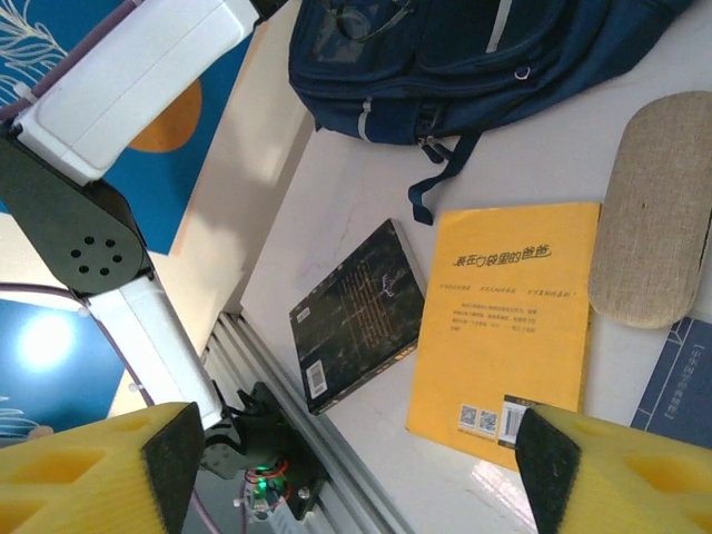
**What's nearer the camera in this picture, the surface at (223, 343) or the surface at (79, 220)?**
surface at (79, 220)

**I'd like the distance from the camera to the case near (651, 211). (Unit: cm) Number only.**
28.3

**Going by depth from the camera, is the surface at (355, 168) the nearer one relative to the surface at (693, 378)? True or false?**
false

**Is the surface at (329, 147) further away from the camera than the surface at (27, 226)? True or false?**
true

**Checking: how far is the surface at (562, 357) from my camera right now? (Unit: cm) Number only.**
31.9

